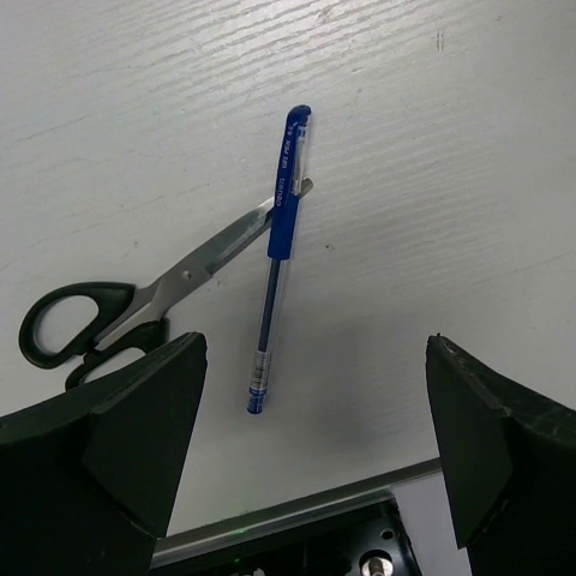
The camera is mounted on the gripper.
[request] Is the arm lined up on the scissors, give or take 4.8 centimetres? Return a boolean.
[reply] false
[request] What left-right shift would put the TCP in line with the blue pen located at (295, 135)? [cm] Round it.
[reply] About 1 centimetre to the left, I think.
[request] Teleop check — nudging the hand 2 centimetres forward, would it still be short of the scissors? Return a boolean.
[reply] true
